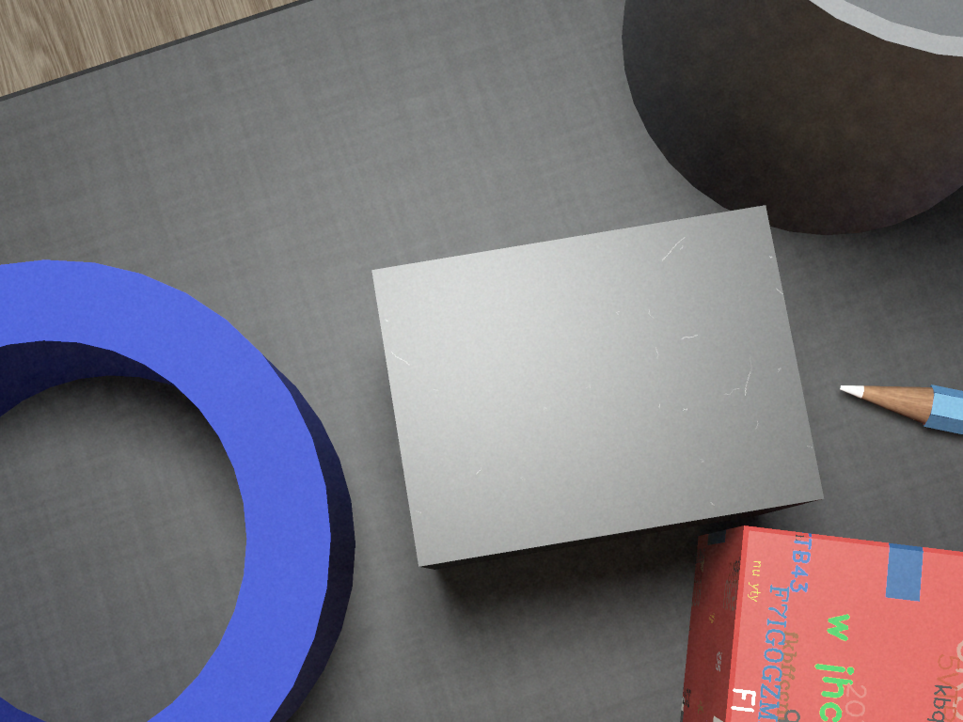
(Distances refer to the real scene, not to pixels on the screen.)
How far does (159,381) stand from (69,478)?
1.13 inches

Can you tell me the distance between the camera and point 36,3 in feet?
4.17

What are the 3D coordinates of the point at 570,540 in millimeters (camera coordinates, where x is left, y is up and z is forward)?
(-15, -31, 258)

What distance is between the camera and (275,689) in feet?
0.89

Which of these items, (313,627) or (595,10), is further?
(595,10)

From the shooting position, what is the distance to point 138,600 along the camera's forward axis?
0.32 metres

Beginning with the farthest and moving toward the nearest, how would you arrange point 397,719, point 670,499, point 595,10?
1. point 595,10
2. point 397,719
3. point 670,499

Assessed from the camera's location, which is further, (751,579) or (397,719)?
(397,719)

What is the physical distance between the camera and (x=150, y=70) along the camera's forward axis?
1.109ft

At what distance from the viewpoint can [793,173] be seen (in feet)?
0.96

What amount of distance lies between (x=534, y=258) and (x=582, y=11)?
9.7 centimetres

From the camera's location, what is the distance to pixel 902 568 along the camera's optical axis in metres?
0.26

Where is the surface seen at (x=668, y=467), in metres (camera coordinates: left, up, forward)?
(-0.032, -0.018, 0.259)

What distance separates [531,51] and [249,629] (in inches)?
5.74

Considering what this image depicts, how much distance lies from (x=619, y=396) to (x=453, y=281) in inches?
1.39

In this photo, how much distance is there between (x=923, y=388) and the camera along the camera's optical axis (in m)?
0.32

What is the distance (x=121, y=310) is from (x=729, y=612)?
0.12 m

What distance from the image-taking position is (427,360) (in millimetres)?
262

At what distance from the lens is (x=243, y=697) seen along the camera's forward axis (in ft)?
0.89

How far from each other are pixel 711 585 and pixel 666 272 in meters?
0.07

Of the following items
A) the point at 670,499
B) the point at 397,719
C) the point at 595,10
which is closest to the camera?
the point at 670,499

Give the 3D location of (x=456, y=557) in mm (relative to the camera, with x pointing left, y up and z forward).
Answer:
(4, -34, 257)
